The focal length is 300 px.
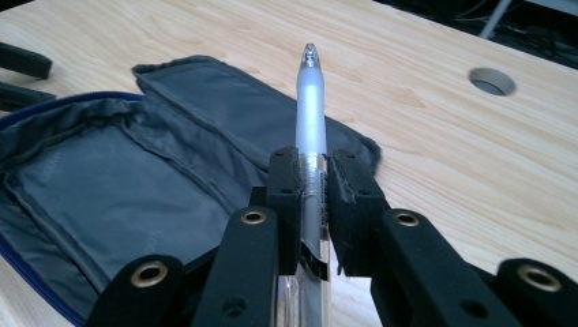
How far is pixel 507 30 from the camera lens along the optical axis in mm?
1481

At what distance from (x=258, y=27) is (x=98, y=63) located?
18.9cm

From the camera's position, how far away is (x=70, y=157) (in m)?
0.233

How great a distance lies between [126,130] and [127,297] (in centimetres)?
23.6

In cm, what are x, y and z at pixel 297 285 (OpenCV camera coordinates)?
(0.3, 3.5, 8.4)

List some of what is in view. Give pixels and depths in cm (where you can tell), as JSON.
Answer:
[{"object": "clear pen", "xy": [310, 123]}, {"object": "open pencil case", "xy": [138, 184], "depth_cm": 22.1}]

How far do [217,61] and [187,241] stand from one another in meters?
0.195

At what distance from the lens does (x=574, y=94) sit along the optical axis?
1.031 feet

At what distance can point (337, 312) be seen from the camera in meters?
0.181

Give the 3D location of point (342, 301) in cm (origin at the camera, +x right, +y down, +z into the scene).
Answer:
(3.4, 8.7, 18.4)

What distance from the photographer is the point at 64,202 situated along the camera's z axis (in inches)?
8.19

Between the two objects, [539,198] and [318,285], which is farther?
[539,198]

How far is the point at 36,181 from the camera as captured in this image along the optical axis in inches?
8.49

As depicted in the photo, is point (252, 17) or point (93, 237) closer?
point (93, 237)

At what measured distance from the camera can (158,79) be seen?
258mm

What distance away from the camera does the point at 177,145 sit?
24.2cm

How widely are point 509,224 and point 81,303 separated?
0.951ft

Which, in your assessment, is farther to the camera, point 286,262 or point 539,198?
point 539,198
